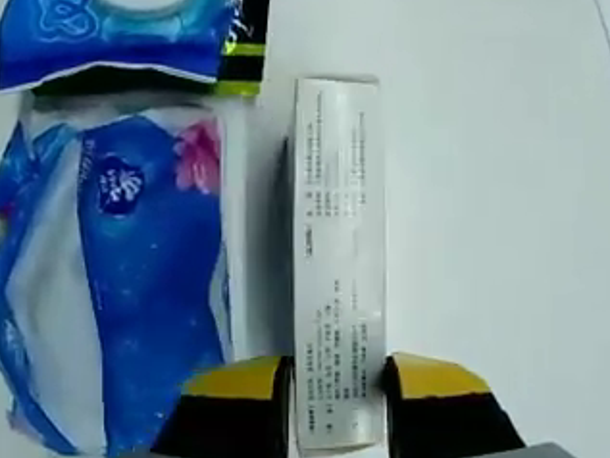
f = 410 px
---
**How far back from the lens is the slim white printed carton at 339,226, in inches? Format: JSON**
{"value_in": 4.6}

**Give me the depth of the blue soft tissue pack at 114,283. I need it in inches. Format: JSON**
{"value_in": 4.0}

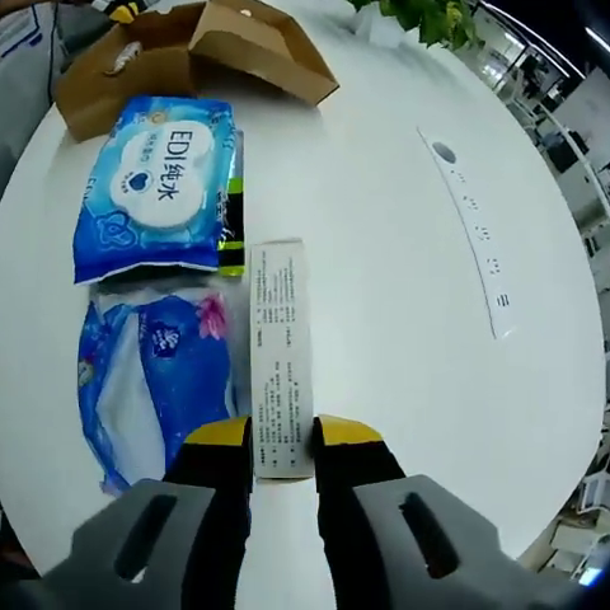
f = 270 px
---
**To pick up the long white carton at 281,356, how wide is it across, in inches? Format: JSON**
{"value_in": 1.1}

